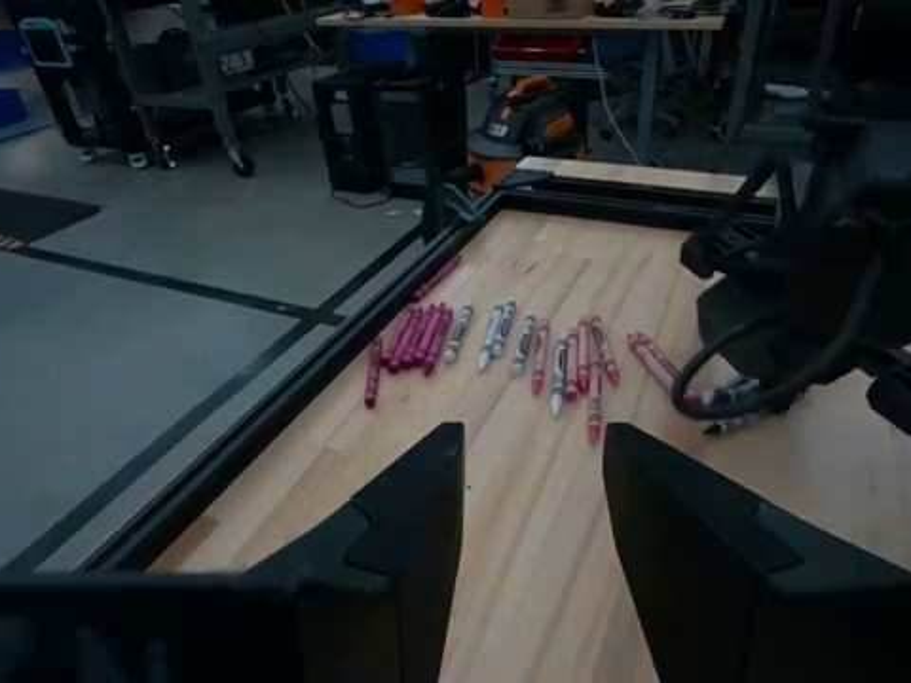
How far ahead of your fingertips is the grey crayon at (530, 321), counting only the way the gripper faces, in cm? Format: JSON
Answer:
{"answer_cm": 40.4}
